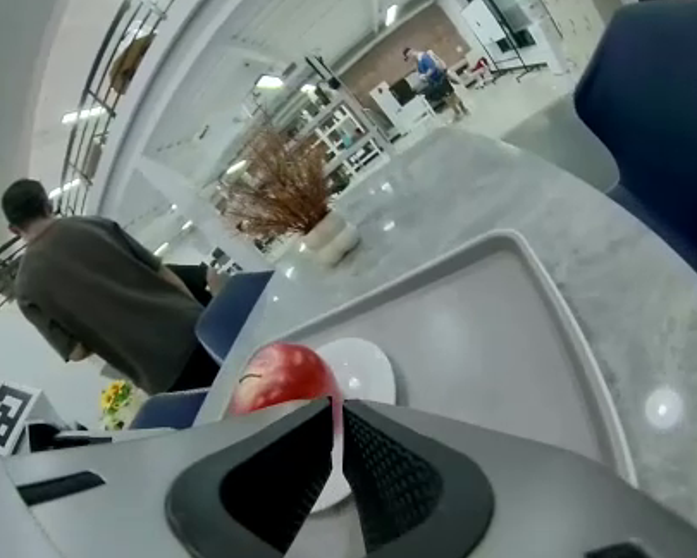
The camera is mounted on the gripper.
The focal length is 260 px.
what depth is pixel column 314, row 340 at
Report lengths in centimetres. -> 32
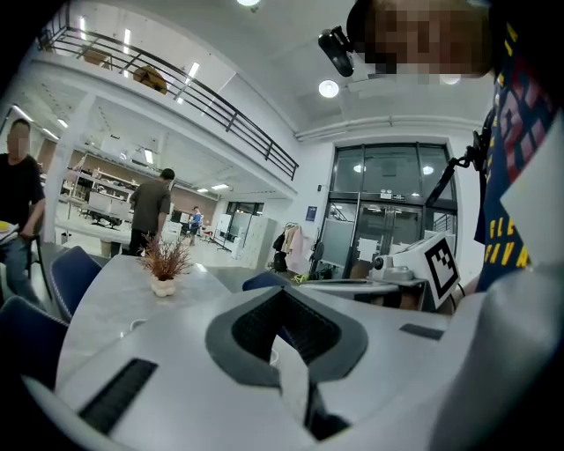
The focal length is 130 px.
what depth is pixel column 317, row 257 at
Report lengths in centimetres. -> 298
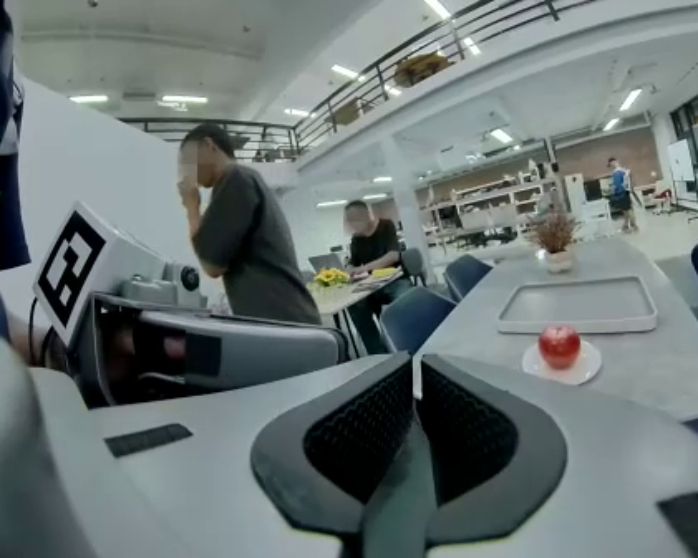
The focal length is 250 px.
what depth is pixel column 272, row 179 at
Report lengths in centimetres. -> 468
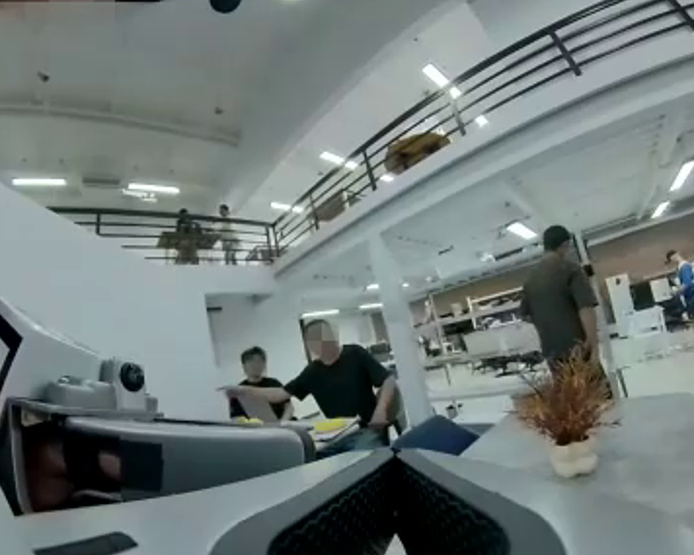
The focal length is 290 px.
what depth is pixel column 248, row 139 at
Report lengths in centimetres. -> 575
